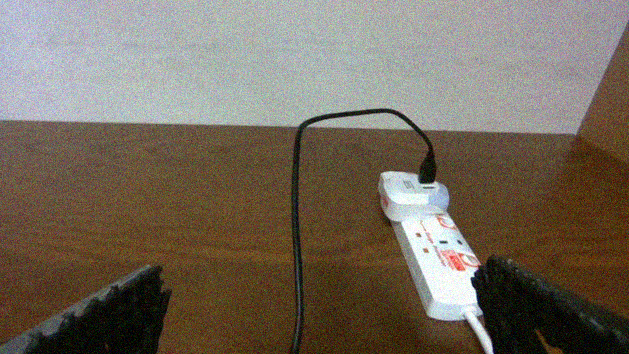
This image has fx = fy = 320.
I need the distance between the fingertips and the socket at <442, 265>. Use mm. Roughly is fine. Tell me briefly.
About 237 mm.
